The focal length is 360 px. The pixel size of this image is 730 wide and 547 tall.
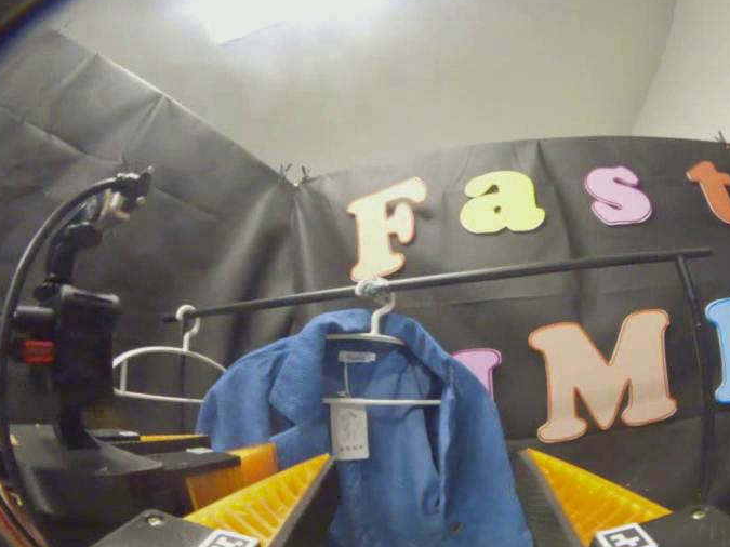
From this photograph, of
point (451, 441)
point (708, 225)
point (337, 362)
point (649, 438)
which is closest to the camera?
point (451, 441)

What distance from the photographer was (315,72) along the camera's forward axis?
1601 millimetres

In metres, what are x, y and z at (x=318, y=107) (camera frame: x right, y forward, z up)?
(-0.319, 1.844, 1.128)

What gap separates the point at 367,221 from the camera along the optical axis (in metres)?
1.074

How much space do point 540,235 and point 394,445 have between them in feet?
2.381

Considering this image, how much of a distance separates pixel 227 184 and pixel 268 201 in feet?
0.638

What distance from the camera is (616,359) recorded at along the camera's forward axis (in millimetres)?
617

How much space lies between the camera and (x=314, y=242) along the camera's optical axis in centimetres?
112.6

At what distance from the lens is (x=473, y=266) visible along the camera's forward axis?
0.873m

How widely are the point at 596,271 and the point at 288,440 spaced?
32.01 inches

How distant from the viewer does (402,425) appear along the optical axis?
42.9cm

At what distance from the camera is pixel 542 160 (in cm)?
96.9

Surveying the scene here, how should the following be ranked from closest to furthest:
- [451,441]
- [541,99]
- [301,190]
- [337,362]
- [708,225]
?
[451,441] → [337,362] → [708,225] → [301,190] → [541,99]

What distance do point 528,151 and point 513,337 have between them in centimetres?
72.2

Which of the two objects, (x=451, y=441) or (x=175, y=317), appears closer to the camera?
(x=451, y=441)

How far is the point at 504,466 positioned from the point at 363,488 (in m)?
0.200

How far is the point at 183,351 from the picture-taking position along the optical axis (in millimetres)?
527

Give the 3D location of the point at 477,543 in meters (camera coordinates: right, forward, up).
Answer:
(0.142, 0.331, -0.439)

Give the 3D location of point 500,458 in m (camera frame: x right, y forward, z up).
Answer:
(0.180, 0.388, -0.292)

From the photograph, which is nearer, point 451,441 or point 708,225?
point 451,441

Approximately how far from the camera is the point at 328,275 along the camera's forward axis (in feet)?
3.408

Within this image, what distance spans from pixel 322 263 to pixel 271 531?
1.009 metres

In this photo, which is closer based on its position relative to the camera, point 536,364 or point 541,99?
point 536,364
